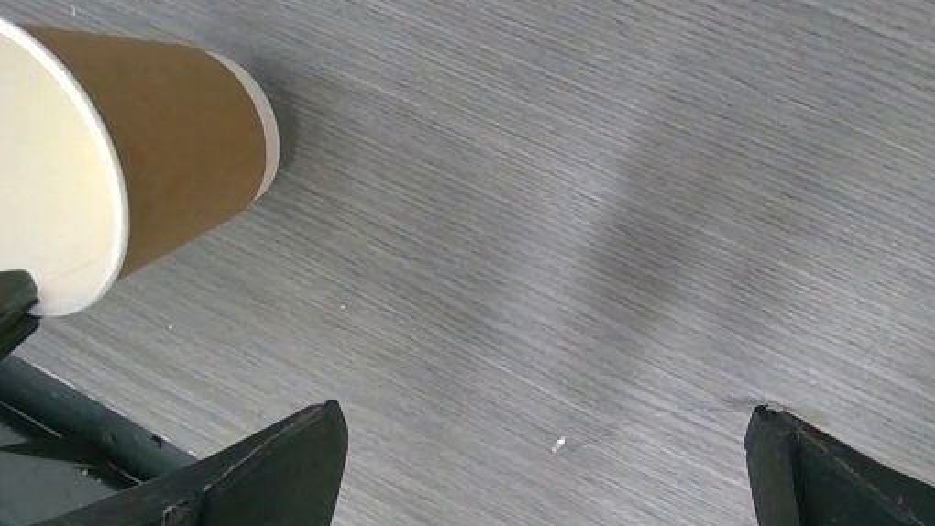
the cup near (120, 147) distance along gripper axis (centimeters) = 8.5
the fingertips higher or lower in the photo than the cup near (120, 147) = lower
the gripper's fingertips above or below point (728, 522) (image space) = above
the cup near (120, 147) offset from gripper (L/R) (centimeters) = left 12.0
